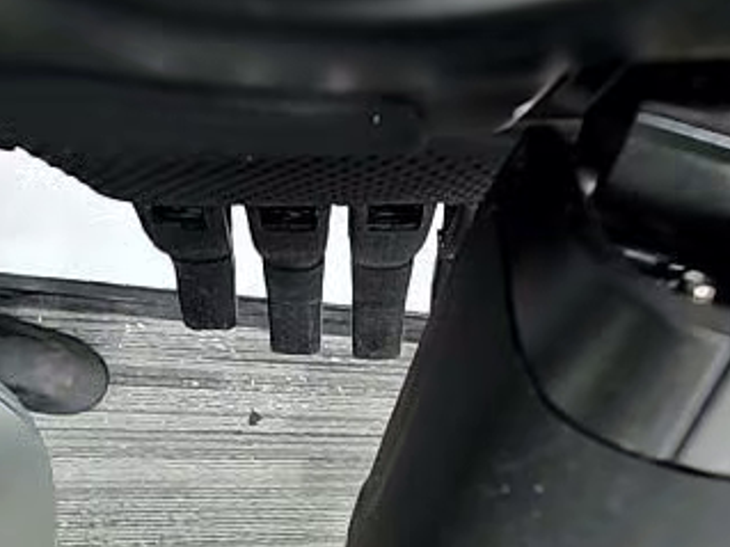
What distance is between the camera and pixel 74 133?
0.066 m

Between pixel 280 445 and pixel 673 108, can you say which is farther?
pixel 280 445

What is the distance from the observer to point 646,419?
5.2cm

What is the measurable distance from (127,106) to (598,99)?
0.040 meters

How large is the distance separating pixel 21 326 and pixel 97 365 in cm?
6.5

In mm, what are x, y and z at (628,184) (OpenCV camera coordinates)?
(21, -7, 58)

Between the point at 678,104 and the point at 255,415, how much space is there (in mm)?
603

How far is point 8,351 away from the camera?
20.54 inches

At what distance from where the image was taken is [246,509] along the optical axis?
2.024 ft

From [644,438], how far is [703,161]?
2.3 cm

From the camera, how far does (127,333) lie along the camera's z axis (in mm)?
584

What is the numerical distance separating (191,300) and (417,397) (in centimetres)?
9.0

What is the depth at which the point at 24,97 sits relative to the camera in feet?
0.199

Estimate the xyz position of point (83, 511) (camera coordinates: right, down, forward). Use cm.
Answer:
(-23.7, 20.0, 56.2)

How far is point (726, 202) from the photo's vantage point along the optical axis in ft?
0.193

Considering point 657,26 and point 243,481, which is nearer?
point 657,26

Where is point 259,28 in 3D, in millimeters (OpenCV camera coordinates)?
(-8, -18, 54)

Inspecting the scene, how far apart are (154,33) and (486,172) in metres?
0.037

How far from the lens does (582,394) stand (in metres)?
0.053

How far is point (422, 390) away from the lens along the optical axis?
0.066 m

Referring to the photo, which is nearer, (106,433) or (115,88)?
(115,88)
